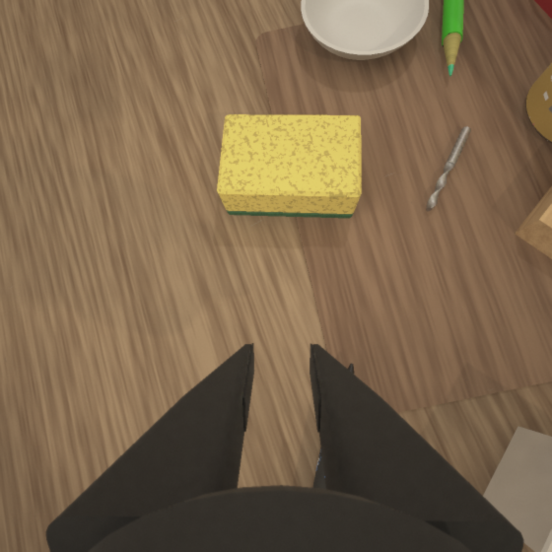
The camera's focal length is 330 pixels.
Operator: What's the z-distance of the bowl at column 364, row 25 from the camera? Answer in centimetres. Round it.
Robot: 26
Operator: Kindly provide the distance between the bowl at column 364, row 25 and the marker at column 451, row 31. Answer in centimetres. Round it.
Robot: 6
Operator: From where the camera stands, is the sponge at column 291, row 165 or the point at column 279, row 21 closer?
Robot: sponge at column 291, row 165
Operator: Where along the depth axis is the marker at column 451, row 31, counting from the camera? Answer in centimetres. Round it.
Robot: 24
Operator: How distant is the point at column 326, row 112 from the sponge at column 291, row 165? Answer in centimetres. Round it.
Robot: 8
